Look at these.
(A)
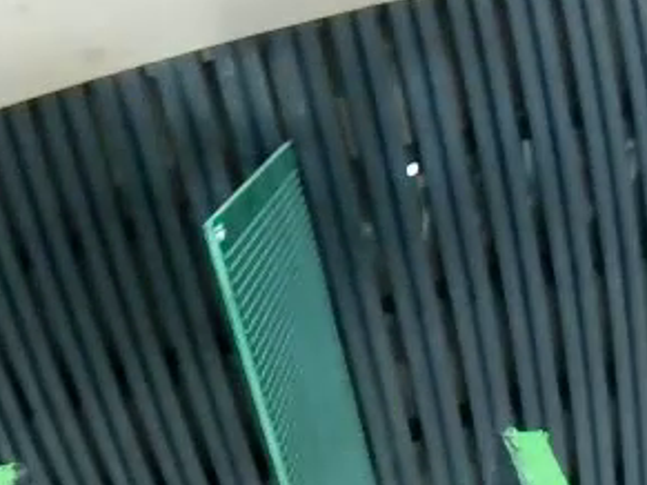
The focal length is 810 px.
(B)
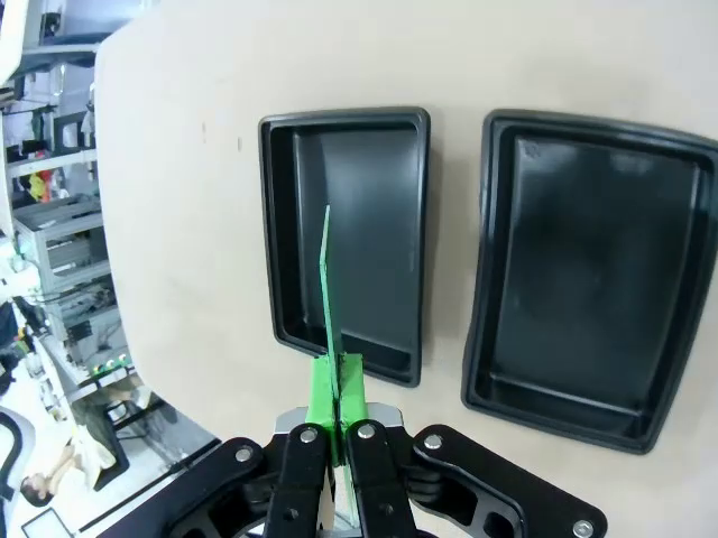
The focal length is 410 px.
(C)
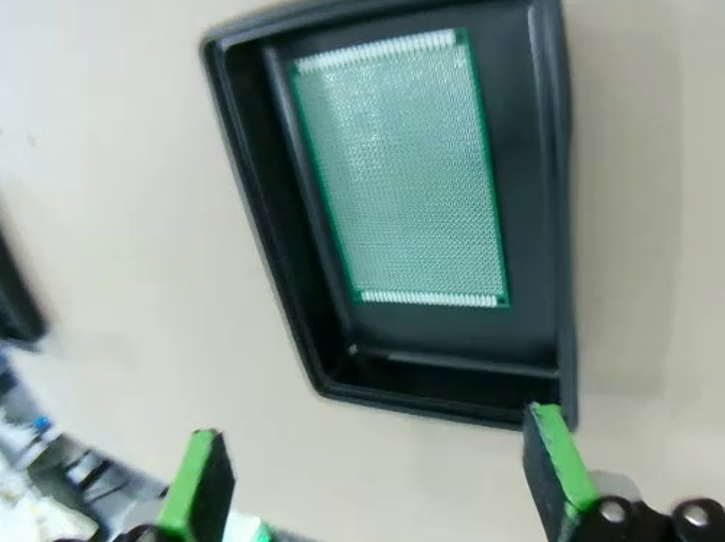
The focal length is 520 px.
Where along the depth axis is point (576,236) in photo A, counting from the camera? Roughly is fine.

Roughly 9 inches.

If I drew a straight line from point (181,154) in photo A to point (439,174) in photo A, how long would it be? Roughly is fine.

About 3 inches, straight-line.

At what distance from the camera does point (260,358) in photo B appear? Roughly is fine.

I'd say 17 inches.

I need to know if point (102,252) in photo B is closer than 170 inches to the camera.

yes

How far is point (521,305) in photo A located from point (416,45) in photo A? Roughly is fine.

I'd say 3 inches.

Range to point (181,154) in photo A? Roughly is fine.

It's roughly 8 inches from the lens.

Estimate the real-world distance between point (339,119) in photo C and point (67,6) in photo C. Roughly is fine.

Somewhere around 8 inches.

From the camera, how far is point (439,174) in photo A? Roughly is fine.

9 inches.

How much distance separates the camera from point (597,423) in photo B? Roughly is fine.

It's about 9 inches away.

